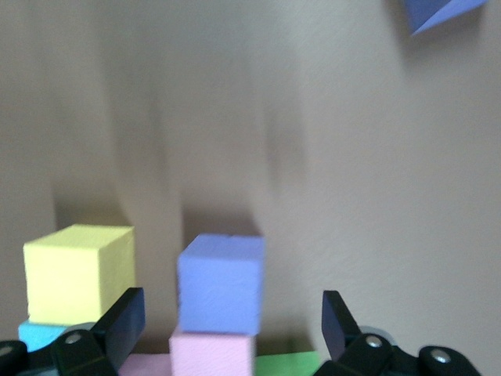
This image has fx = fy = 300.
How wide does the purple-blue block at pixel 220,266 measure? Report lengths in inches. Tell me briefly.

2.4 in, roughly.

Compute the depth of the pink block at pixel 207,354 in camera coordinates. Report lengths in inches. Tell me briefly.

Looks like 8.6 in.

